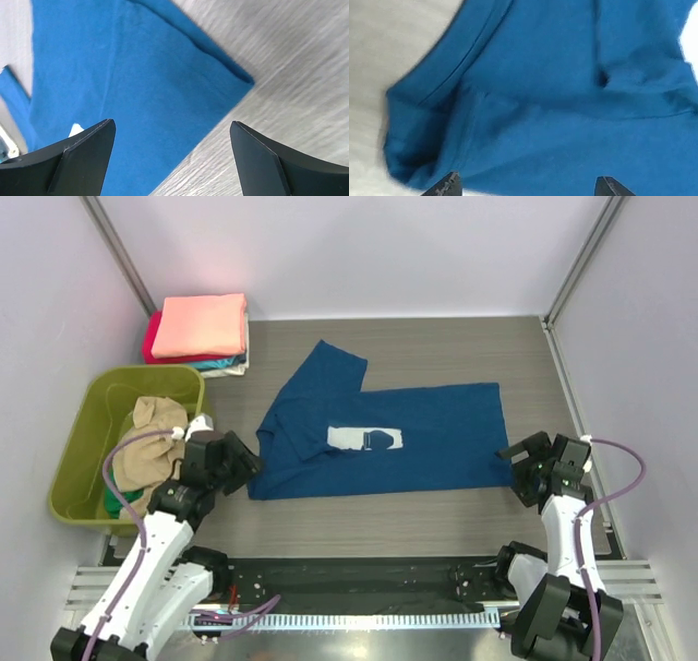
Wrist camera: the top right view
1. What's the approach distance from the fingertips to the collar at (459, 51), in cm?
10.4
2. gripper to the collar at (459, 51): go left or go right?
left
